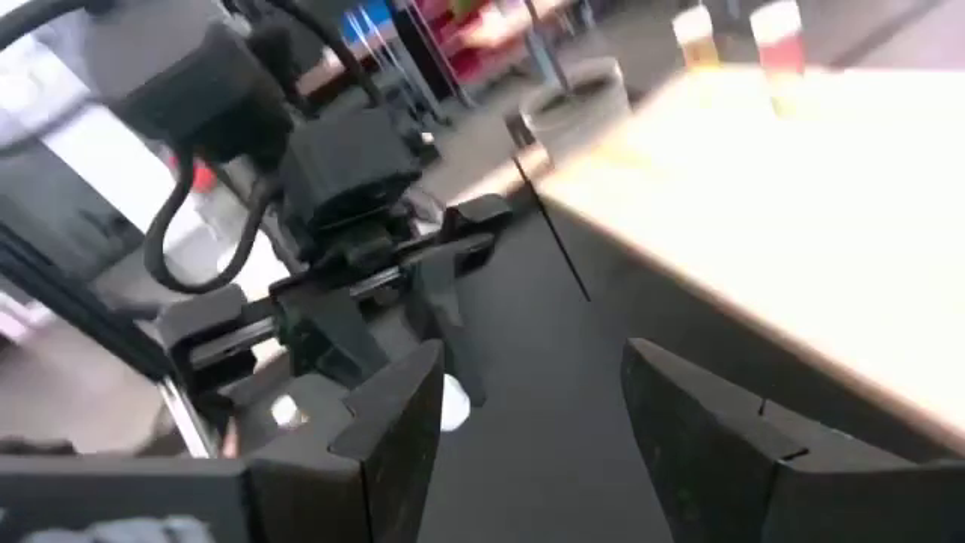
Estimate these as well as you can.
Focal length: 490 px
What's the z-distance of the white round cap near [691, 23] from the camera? 382mm
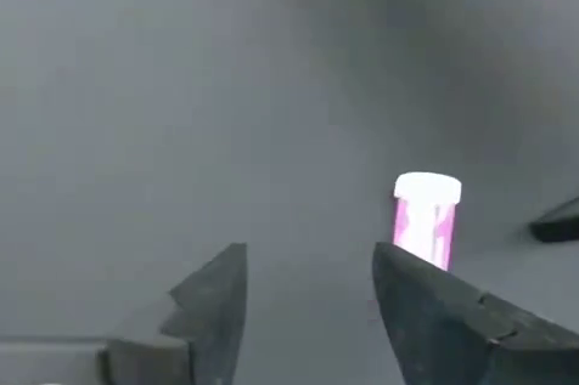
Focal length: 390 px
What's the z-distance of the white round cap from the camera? 181mm
